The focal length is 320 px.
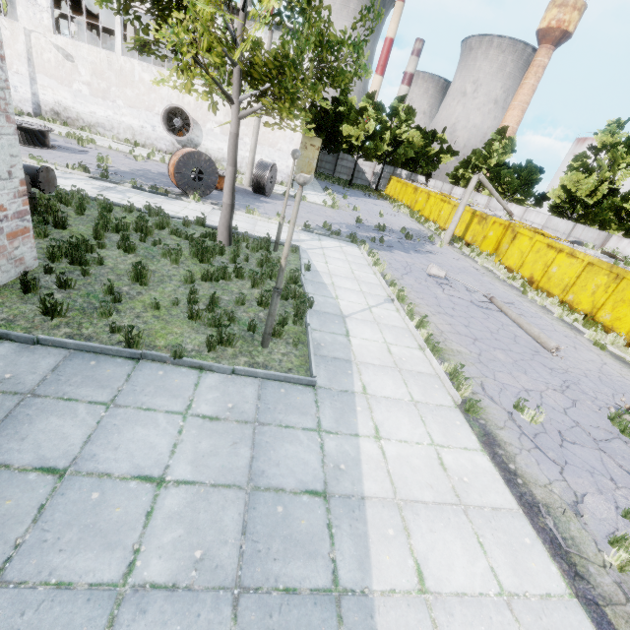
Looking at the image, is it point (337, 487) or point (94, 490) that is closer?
point (94, 490)

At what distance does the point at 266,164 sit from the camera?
19031 millimetres

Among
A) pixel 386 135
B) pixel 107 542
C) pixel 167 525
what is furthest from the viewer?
pixel 386 135

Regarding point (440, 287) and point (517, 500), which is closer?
point (517, 500)

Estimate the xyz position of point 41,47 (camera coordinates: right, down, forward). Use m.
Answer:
(-18.03, -17.64, 20.80)

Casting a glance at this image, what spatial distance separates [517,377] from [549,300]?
10235mm

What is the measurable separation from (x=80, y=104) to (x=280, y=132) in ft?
46.5

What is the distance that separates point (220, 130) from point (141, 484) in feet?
86.1

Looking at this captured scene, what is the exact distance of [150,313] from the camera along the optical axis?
638 centimetres

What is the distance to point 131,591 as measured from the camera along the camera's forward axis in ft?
9.18

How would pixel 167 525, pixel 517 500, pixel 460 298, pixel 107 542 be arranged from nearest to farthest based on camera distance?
1. pixel 107 542
2. pixel 167 525
3. pixel 517 500
4. pixel 460 298

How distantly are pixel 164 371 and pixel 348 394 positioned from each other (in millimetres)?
3207

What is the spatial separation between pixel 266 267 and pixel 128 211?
5584mm

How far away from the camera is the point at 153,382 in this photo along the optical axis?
16.0 ft

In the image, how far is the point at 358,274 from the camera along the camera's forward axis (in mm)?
11938

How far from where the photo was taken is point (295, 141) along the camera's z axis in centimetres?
2455

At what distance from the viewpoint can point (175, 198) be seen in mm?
14219

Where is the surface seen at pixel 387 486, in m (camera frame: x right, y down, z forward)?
(1.01, 2.39, 4.38)

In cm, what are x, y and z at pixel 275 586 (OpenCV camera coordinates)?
(-39, 267, 310)

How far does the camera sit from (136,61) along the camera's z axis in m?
21.5

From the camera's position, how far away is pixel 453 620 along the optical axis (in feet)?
10.6

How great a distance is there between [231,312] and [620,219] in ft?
106

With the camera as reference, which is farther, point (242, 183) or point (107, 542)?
point (242, 183)
